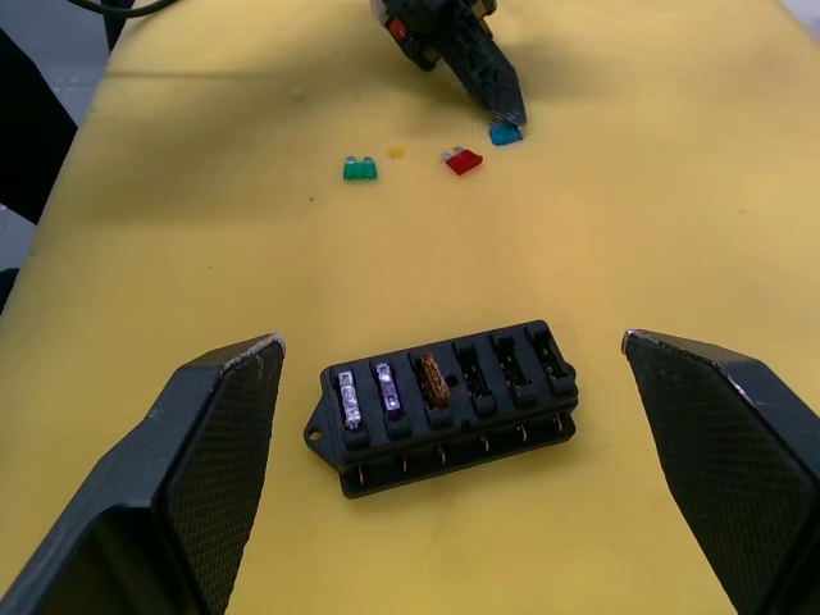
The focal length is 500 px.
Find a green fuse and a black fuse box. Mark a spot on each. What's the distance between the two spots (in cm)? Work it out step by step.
Green fuse: at (356, 169), depth: about 27.4 cm
Black fuse box: at (508, 377), depth: about 18.9 cm
Offset across the image: about 12.1 cm
Depth offset = 27.4 - 18.9 = 8.5 cm
Distance = sqrt(offset across the image^2 + depth offset^2) = sqrt(12.1^2 + 8.5^2) = 14.8 cm
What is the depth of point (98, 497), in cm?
5.6
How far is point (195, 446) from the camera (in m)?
0.063
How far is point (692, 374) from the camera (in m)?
0.080
